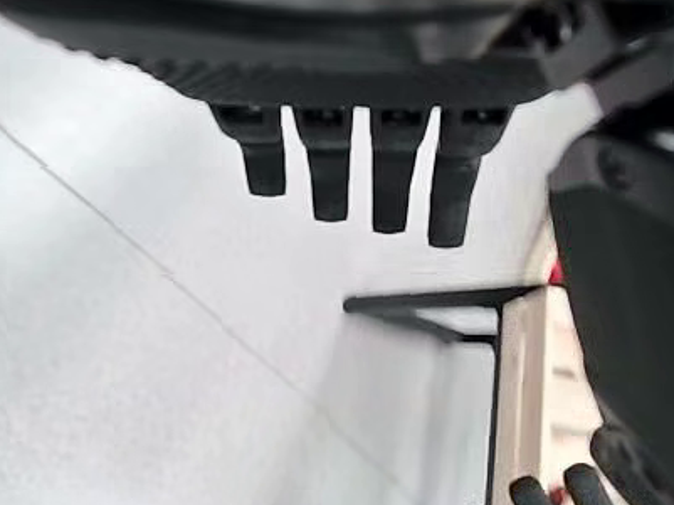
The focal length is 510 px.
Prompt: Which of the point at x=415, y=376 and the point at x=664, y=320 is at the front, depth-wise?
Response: point at x=664, y=320

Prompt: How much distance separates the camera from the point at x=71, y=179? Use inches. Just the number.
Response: 24.2

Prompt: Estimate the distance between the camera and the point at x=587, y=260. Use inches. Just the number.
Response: 2.8

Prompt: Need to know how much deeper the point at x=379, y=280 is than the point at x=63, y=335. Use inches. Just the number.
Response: 12.9

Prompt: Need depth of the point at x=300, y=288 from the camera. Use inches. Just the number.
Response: 31.7

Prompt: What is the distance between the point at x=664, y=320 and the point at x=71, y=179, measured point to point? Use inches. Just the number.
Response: 26.0

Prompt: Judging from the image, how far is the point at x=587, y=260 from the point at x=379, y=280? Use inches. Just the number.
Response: 33.4

